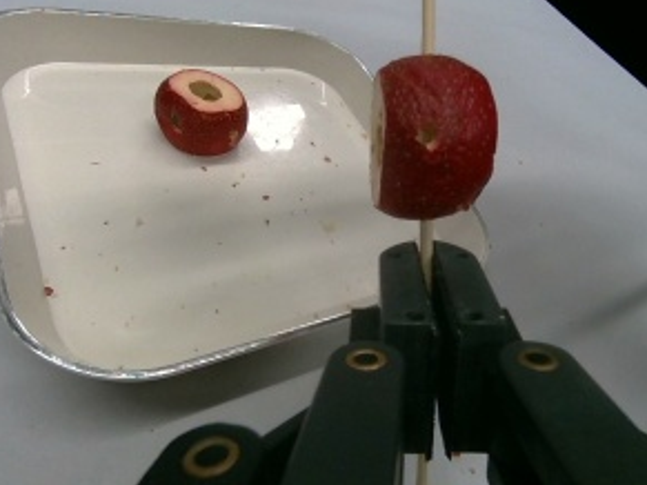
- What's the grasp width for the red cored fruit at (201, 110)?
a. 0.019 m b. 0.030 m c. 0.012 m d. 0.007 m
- b
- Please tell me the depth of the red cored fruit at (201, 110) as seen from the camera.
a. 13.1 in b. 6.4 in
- b
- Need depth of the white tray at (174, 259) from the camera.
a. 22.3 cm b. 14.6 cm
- b
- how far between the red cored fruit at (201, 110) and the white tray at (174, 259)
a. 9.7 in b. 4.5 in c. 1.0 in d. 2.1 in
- d
